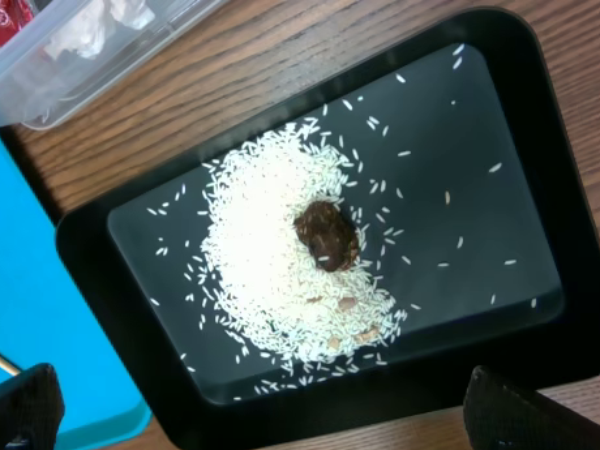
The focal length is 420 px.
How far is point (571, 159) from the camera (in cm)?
18.1
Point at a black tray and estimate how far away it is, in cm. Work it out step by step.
Pixel: (513, 337)
Endpoints: (103, 327), (578, 178)
Size in pixels = √((578 - 103)² + (327 - 178)²) = 498 px
Real size ≈ 27.2 cm
Depth = focal length · real size / size in pixels = 420 · 27.2 / 498 = 22.9 cm
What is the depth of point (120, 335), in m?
0.277
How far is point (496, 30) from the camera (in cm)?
18.6
